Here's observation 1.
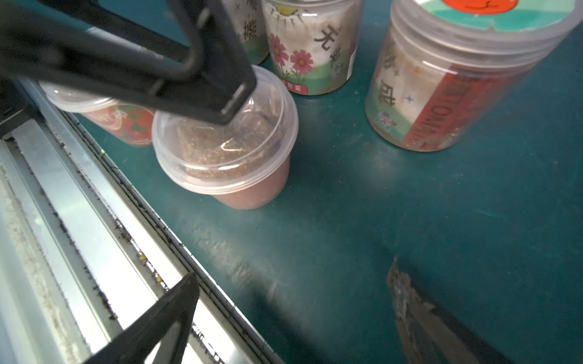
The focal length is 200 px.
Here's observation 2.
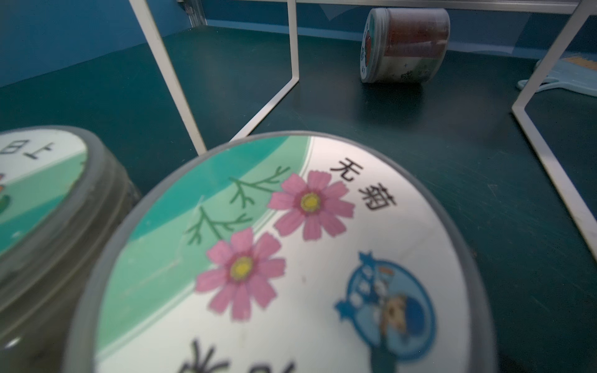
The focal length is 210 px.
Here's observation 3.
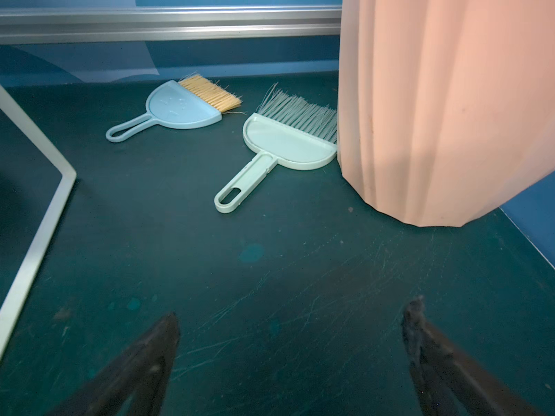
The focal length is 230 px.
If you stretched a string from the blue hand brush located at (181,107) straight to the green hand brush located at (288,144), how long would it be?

~15 centimetres

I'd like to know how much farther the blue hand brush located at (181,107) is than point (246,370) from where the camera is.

~16 centimetres

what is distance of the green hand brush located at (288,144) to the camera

~26 centimetres

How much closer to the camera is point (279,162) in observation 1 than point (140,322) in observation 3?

5 centimetres

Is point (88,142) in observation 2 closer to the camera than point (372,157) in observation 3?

yes

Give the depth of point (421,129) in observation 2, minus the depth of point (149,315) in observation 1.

17 centimetres

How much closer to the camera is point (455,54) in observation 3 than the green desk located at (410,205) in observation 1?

4 centimetres

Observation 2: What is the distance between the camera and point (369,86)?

~32 centimetres

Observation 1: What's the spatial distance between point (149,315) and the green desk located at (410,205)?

~16 centimetres

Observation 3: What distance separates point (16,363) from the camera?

~15 centimetres

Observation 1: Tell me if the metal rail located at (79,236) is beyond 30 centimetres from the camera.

no

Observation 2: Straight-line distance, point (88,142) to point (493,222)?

~25 centimetres

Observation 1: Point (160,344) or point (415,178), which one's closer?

point (160,344)

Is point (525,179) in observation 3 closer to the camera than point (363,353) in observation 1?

no

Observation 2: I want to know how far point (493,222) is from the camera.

~15 centimetres

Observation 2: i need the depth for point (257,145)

~11 centimetres

